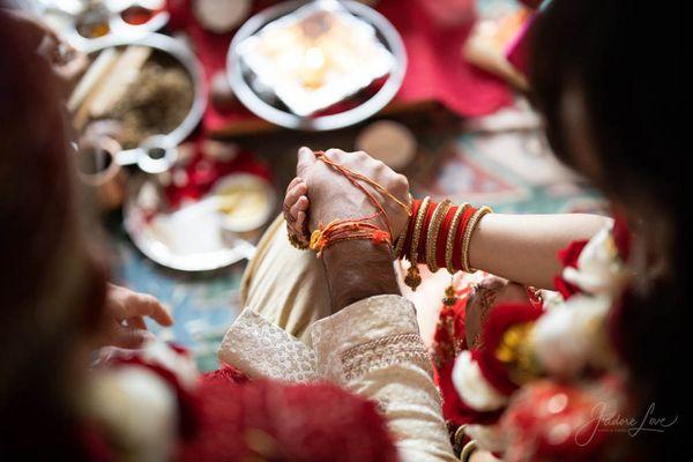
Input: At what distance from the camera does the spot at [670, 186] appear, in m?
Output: I'd say 1.022 m.
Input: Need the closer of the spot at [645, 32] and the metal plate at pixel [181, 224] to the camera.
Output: The nearer one is the spot at [645, 32].
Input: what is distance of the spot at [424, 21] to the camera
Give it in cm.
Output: The camera is 219.0 cm from the spot at [424, 21].
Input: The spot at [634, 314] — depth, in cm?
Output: It's roughly 104.2 cm from the lens.
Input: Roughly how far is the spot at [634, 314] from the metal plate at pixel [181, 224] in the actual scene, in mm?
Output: That's roughly 1128 mm.
